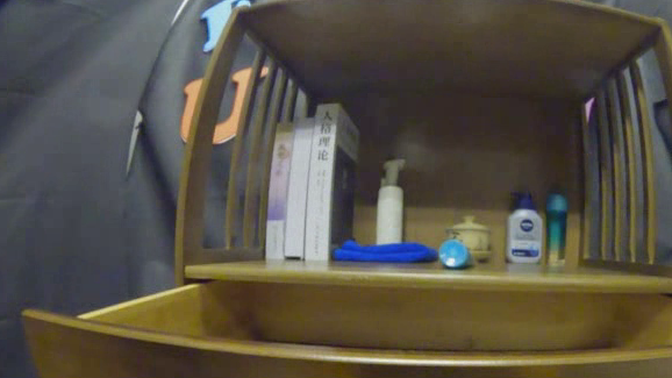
Can you see whether the white pump bottle at <388, 202> or the cabinet at <441, 31> is farther from the camera?
The white pump bottle.
If you measured straight from the cabinet at <441, 31> to the white pump bottle at <388, 202> with a ruler, what would you get? Roughly is fine. Write numbers in words.
Thirty-two centimetres.
How far from the blue cloth at <384, 252> is the point at <128, 242>? Roughly is fine. Write numbers in words.
Ninety-four centimetres.
Compute the depth of the blue cloth at <384, 252> in camera coordinates. Roughly is fine. Write numbers in words.
Fifty-one centimetres.
I need the actual distance from the point at <297, 325> to the point at <320, 156>, not the on-screen one. Roughly is fine. Write numbers in words.
Twenty-seven centimetres.
If I'm looking through this camera, how far away is the point at <320, 156>? Roughly is fine. Write numbers in words.
Fifty-four centimetres.
